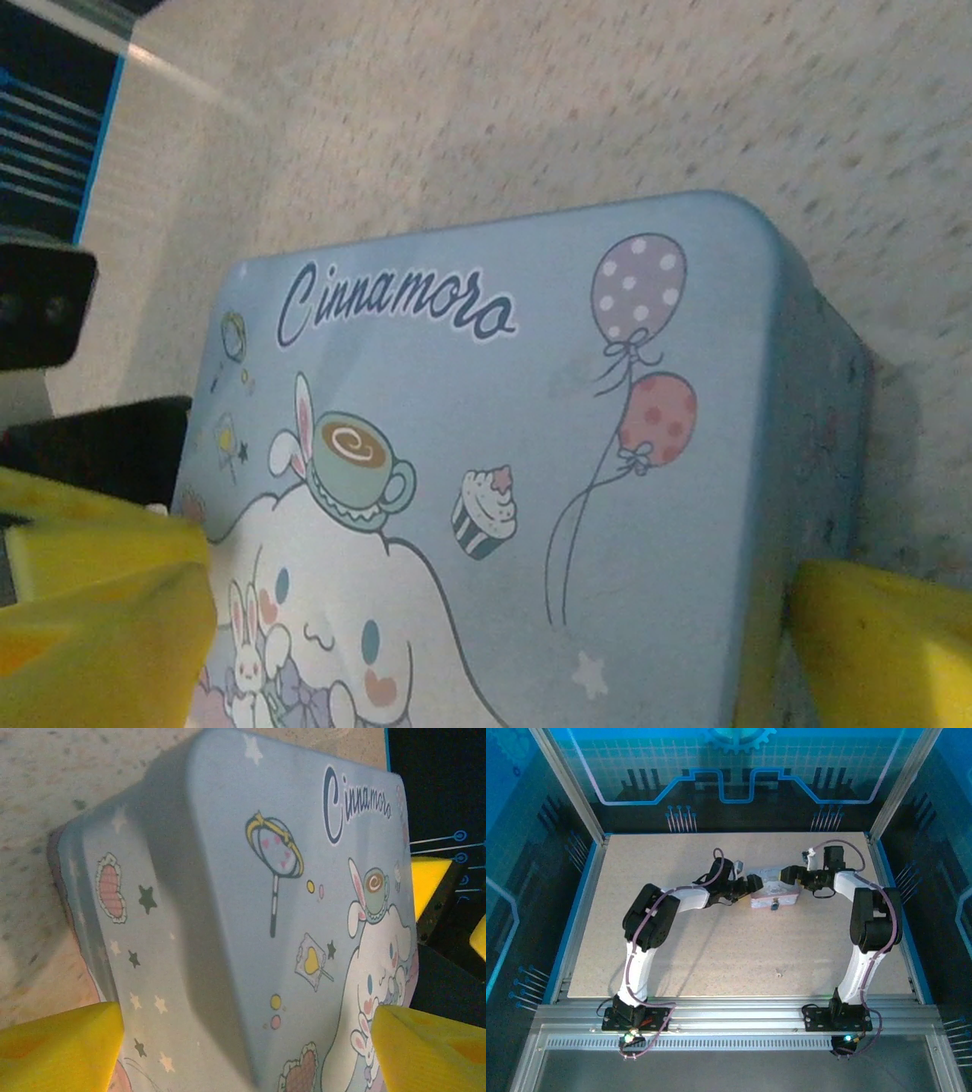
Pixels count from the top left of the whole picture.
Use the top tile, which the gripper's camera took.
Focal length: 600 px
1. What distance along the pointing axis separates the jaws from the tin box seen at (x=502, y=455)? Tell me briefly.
0.5in ahead.
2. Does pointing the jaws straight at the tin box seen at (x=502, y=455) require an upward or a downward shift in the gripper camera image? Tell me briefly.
It's up.
